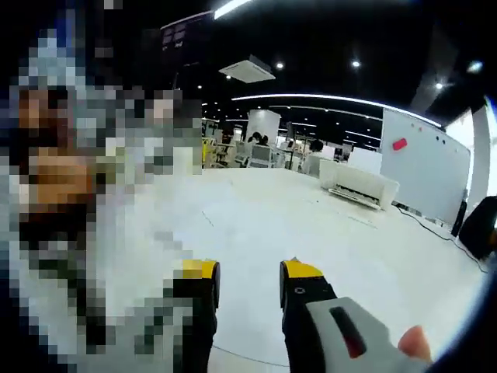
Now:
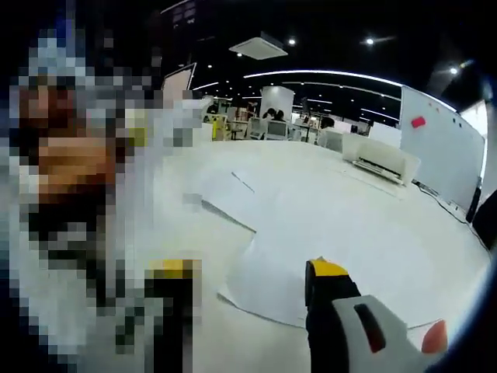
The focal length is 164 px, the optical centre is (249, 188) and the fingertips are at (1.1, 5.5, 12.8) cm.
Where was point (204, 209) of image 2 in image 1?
[173, 246]
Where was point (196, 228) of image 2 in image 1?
[163, 264]
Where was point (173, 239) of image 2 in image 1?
[145, 276]
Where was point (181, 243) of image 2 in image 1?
[152, 280]
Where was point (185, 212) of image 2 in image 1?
[156, 249]
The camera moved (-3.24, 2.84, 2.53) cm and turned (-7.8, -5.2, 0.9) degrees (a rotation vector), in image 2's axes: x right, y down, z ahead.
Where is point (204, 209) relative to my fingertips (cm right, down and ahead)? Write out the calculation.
Match in image 1: (173, 246)
Lens distortion: too large to triangulate
Depth: about 20.0 cm
Right of the camera: about -5.6 cm
Down from the camera: about 2.7 cm
From the fingertips = (right, down, depth) - fingertips = (-5.6, 2.7, 20.0) - (1.1, 5.5, 12.8) = (-6.7, -2.8, 7.2) cm
Between the fingers? no
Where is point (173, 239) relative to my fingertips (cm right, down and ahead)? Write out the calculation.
Match in image 1: (145, 276)
Lens distortion: too large to triangulate
Depth: about 14.3 cm
Right of the camera: about -7.4 cm
Down from the camera: about 5.1 cm
From the fingertips = (right, down, depth) - fingertips = (-7.4, 5.1, 14.3) - (1.1, 5.5, 12.8) = (-8.5, -0.4, 1.5) cm
Between the fingers? no
